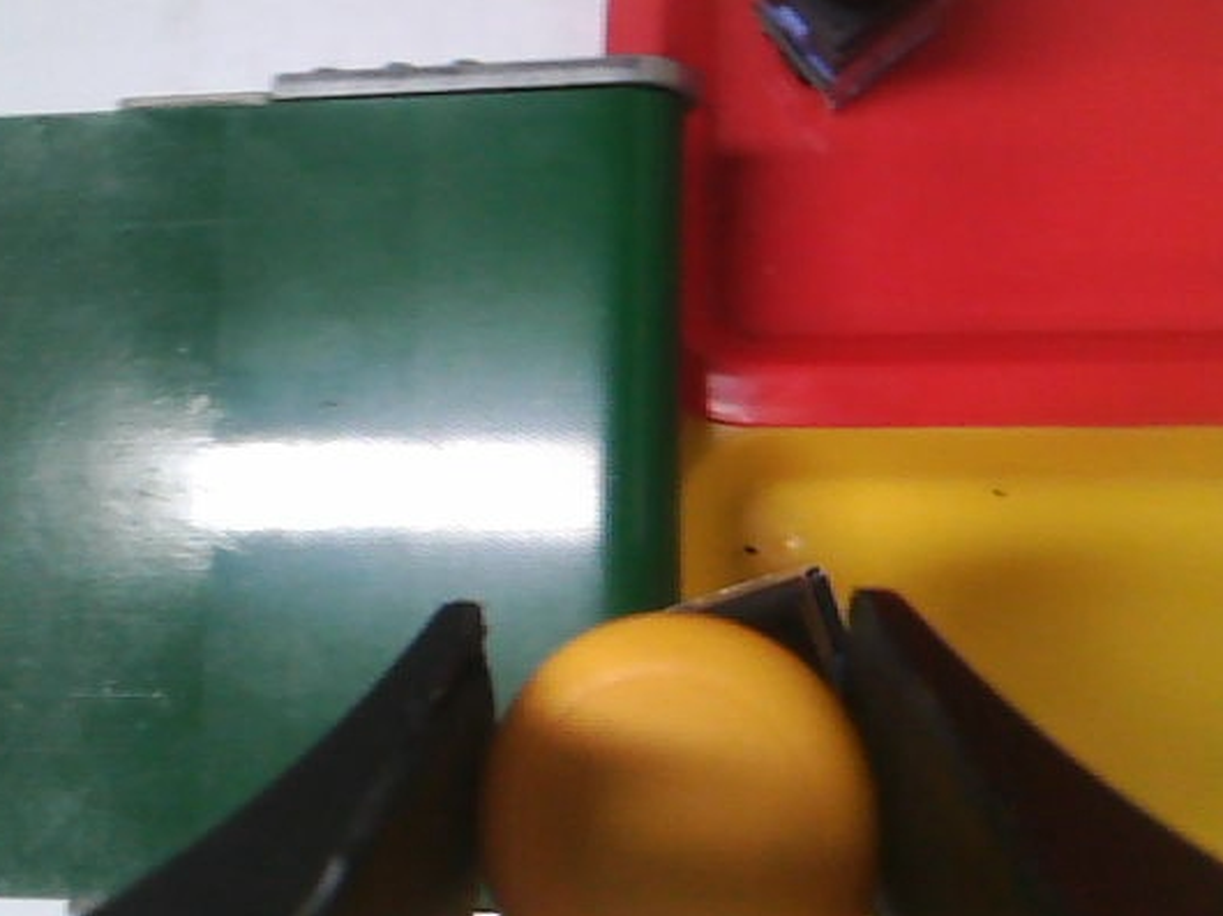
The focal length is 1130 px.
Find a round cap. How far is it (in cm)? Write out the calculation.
Position in the image: (681, 794)
Opposite edges: (485, 785), (871, 785)
Apparent span = 871 - 485 = 386 px
True span: about 3.4 cm
Distance from the camera = focal length * true span / apparent span = 1130 * 3.4 / 386 = 10.0 cm
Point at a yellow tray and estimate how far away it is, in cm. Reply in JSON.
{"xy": [1184, 598], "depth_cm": 25.7}
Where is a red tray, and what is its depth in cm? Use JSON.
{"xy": [1122, 201], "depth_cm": 26.8}
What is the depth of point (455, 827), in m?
0.09
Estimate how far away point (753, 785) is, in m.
0.10
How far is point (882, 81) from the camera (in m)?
0.28
